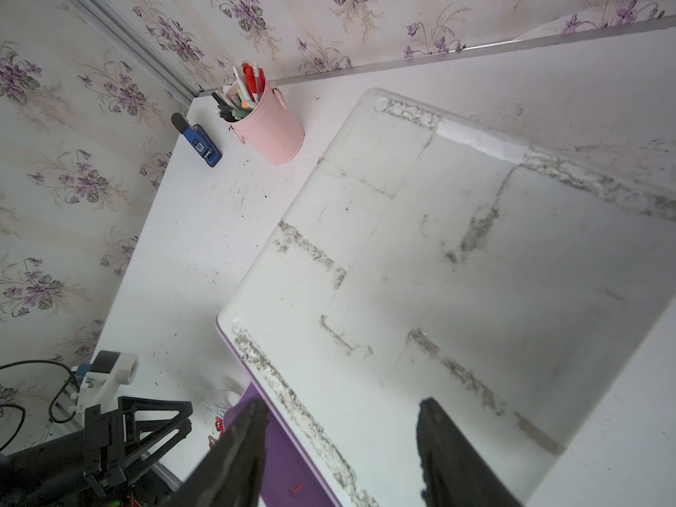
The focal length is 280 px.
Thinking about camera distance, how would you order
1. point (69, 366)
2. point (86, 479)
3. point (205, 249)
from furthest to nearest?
point (69, 366) → point (205, 249) → point (86, 479)

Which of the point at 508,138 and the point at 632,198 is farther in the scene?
the point at 508,138

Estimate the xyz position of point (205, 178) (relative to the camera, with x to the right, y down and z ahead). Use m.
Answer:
(-0.294, -0.155, 0.628)

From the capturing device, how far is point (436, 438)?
7.8 centimetres

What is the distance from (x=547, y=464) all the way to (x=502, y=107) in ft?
1.359

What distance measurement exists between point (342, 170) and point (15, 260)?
0.729m

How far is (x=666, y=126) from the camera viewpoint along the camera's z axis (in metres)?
0.312

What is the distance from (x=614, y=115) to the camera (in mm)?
334

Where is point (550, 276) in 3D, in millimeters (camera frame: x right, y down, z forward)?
(91, 9, 122)

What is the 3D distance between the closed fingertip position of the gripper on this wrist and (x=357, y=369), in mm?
54

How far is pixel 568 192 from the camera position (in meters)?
0.126

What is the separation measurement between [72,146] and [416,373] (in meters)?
0.800

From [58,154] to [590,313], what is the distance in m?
0.847

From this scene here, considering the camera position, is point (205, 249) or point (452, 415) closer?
point (452, 415)

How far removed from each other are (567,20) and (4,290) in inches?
40.65

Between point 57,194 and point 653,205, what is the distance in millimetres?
858

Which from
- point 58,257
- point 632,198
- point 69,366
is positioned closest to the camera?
point 632,198

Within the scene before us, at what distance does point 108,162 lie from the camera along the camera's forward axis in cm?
65.3

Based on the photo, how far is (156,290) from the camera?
0.593 m

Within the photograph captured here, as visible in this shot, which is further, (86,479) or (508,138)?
(86,479)

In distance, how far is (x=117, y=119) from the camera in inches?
25.77

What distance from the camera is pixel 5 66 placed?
503 millimetres

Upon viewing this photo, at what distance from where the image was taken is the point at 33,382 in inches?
23.29

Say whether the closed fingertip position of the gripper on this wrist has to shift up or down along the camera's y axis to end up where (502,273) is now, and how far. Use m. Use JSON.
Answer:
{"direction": "up", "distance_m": 0.042}

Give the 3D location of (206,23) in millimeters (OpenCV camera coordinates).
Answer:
(-265, -431, 567)

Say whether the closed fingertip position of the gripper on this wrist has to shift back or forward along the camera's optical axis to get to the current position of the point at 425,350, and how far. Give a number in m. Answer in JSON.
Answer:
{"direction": "forward", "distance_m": 0.041}

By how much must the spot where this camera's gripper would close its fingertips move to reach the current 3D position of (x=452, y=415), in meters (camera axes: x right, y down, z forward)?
(0.050, 0.016, 0.030)
